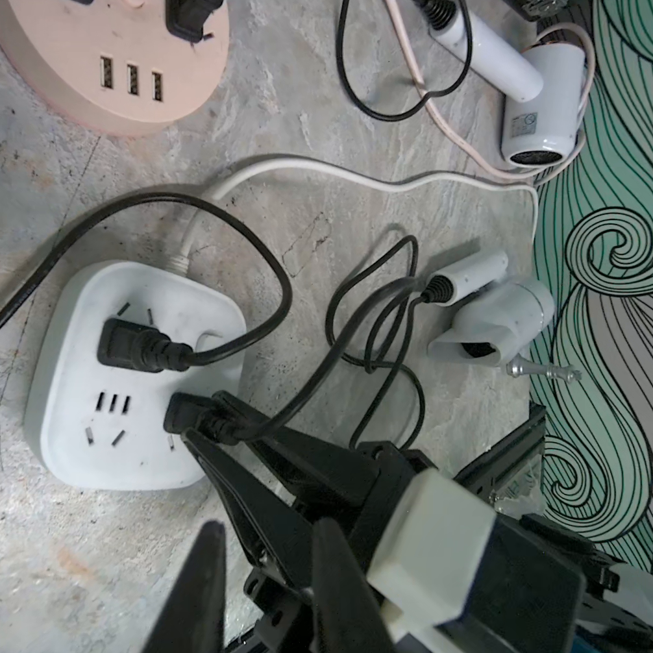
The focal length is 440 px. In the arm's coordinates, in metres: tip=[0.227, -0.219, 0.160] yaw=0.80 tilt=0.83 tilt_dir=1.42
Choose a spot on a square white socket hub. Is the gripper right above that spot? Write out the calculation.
Square white socket hub: at (93, 425)
Where the gripper would land: (76, 408)
Error right in the image ≈ 0.007 m
Error up in the image ≈ -0.009 m
Image right, in the arm's axes = (cos(yaw), sin(yaw)) = (cos(0.80), sin(0.80)) = (0.697, 0.717)
Image up, in the arm's axes = (-sin(yaw), cos(yaw)) = (-0.717, 0.697)
Move = error right × image right + error up × image up = 0.007 × (0.697, 0.717) + (-0.009) × (-0.717, 0.697) = (0.011, -0.001) m
Goal = tip + move = (0.227, -0.219) + (0.011, -0.001) = (0.238, -0.220) m
Distance to move = √(0.011² + (-0.001)²) = 0.011 m
Lined up (within 0.02 m)? 0.011 < 0.02, so yes
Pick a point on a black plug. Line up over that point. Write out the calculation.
Black plug: at (136, 347)
Where the gripper would land: (76, 408)
Error right in the image ≈ 0.019 m
Error up in the image ≈ 0.024 m
Image right, in the arm's axes = (cos(yaw), sin(yaw)) = (cos(0.80), sin(0.80)) = (0.697, 0.717)
Image up, in the arm's axes = (-sin(yaw), cos(yaw)) = (-0.717, 0.697)
Move = error right × image right + error up × image up = 0.019 × (0.697, 0.717) + 0.024 × (-0.717, 0.697) = (-0.004, 0.030) m
Goal = tip + move = (0.227, -0.219) + (-0.004, 0.030) = (0.223, -0.189) m
Distance to move = √((-0.004)² + 0.030²) = 0.030 m
Lined up to begin with (within 0.02 m)? 0.030 ≥ 0.02, so no
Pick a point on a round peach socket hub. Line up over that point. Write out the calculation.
Round peach socket hub: at (102, 60)
Where the gripper would land: (76, 408)
Error right in the image ≈ 0.011 m
Error up in the image ≈ 0.141 m
Image right, in the arm's axes = (cos(yaw), sin(yaw)) = (cos(0.80), sin(0.80)) = (0.697, 0.717)
Image up, in the arm's axes = (-sin(yaw), cos(yaw)) = (-0.717, 0.697)
Move = error right × image right + error up × image up = 0.011 × (0.697, 0.717) + 0.141 × (-0.717, 0.697) = (-0.093, 0.106) m
Goal = tip + move = (0.227, -0.219) + (-0.093, 0.106) = (0.134, -0.113) m
Distance to move = √((-0.093)² + 0.106²) = 0.141 m
Lined up to begin with (within 0.02 m)? 0.141 ≥ 0.02, so no
